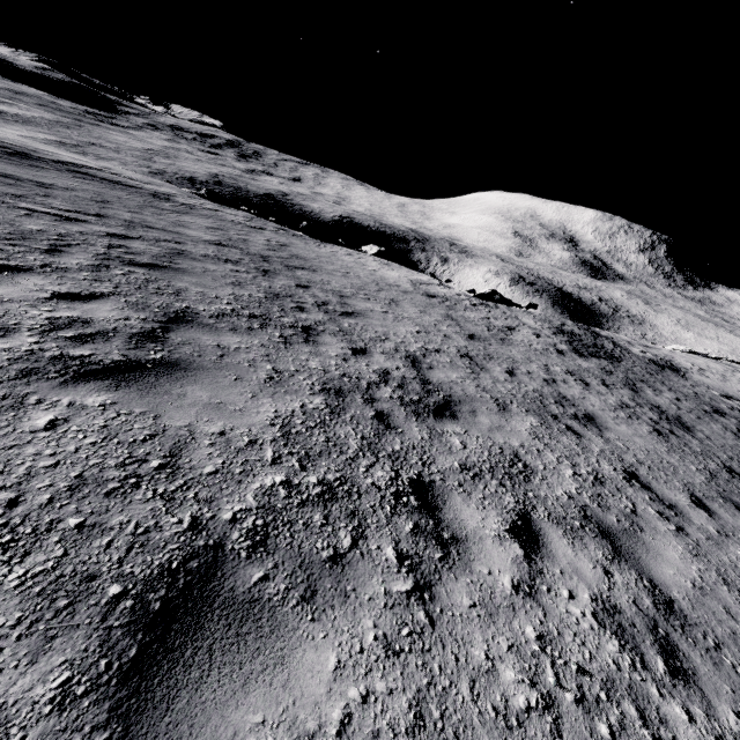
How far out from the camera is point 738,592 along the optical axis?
12.5 feet

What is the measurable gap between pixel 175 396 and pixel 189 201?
57.7 feet

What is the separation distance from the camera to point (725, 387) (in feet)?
54.9

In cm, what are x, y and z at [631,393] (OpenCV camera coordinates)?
(773, 70, 1092)

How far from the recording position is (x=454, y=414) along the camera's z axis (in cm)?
563

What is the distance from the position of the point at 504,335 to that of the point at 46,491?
493 inches

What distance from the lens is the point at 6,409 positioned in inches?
104

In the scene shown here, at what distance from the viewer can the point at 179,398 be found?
3480 mm

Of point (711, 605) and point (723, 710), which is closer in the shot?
point (723, 710)

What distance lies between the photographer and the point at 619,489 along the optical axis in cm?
508

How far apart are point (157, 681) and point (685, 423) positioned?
12385mm

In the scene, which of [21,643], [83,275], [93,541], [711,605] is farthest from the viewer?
[83,275]

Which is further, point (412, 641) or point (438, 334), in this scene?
point (438, 334)

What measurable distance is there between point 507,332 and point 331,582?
1241 cm

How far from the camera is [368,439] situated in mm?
4074

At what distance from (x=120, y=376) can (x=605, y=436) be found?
25.5 feet

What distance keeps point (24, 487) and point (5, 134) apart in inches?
982

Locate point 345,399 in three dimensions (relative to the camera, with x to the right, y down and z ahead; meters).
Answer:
(-0.32, 0.38, 4.76)

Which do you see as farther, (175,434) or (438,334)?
(438,334)

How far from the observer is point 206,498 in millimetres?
2566

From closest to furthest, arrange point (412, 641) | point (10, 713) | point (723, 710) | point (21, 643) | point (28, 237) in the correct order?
1. point (10, 713)
2. point (21, 643)
3. point (412, 641)
4. point (723, 710)
5. point (28, 237)

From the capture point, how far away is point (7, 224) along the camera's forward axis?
6219 mm

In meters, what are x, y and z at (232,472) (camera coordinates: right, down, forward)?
(-1.07, 0.80, 2.88)
